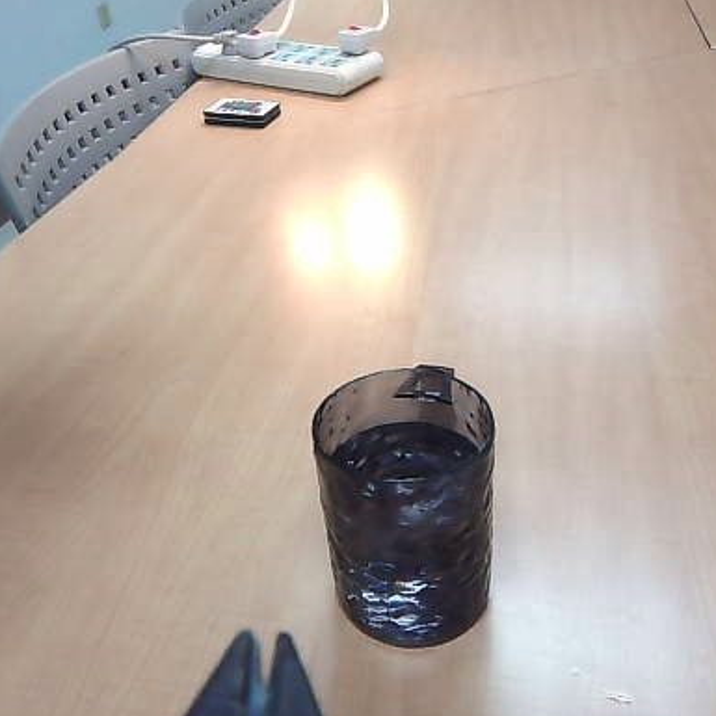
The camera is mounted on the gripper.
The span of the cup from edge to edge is 71 millimetres.
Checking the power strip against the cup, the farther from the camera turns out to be the power strip.
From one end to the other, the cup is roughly 123 millimetres.
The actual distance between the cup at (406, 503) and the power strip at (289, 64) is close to 899 millimetres.
